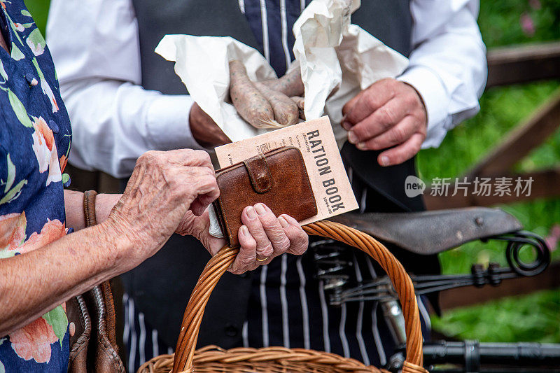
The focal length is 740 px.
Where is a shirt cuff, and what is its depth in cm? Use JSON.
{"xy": [430, 102], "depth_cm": 94.0}
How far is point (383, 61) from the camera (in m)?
0.899
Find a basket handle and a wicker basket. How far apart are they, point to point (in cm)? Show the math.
Basket handle: pixel (315, 231), depth ~ 79.2 cm
Wicker basket: pixel (287, 355), depth ~ 86.8 cm
Offset across the image ~ 15.2 cm
Depth offset = 86.8 - 79.2 = 7.6 cm
Distance = sqrt(offset across the image**2 + depth offset**2) = sqrt(15.2**2 + 7.6**2) = 17.0 cm
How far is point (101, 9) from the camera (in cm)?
91.3
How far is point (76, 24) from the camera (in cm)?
91.9
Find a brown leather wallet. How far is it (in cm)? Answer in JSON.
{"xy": [264, 188], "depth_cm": 75.8}
